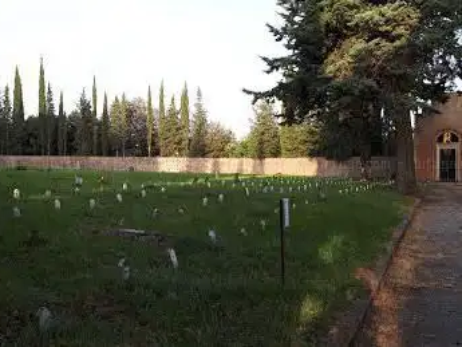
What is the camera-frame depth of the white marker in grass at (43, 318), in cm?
625.8
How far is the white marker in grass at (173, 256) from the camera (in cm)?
954.7
